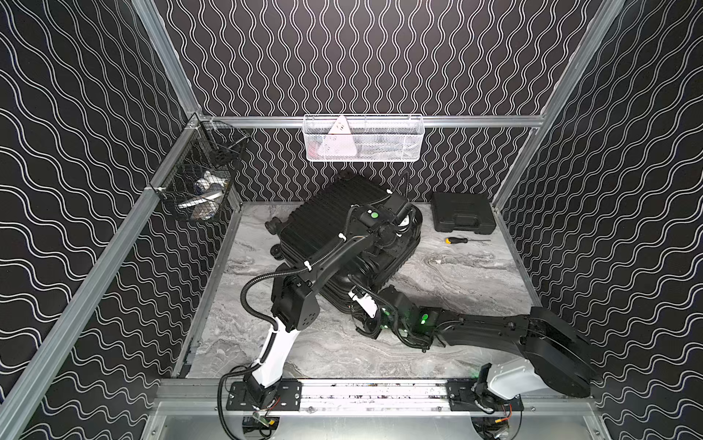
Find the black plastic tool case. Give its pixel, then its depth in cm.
(468, 212), 112.6 cm
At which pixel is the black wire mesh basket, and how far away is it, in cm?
(196, 184), 85.5 cm
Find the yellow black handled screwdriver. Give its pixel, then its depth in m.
(449, 240), 1.077 m
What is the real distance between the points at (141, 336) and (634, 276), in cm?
121.5
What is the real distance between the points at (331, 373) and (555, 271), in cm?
79.2
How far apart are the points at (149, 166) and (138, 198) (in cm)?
9.9
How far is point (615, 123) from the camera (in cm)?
69.4
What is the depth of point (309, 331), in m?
0.87
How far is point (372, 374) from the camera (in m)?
0.80
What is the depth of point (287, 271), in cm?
52.7
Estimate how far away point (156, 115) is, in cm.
76.4
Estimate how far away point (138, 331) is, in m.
0.70
